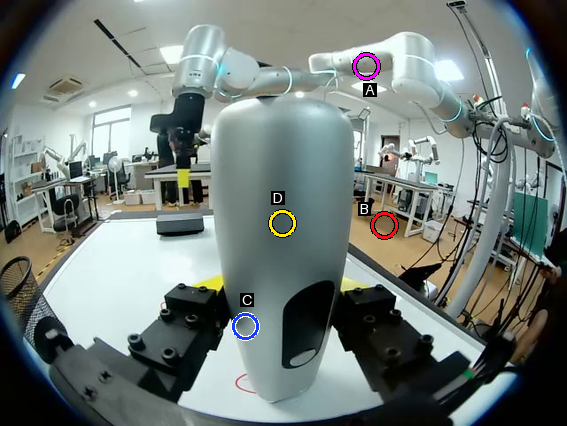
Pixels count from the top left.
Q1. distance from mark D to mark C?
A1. 5.8 cm.

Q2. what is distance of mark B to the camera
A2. 270.3 cm.

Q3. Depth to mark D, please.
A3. 6.2 cm.

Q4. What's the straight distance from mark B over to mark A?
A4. 281.7 cm.

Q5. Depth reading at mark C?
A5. 7.7 cm.

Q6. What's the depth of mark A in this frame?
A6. 36.9 cm.

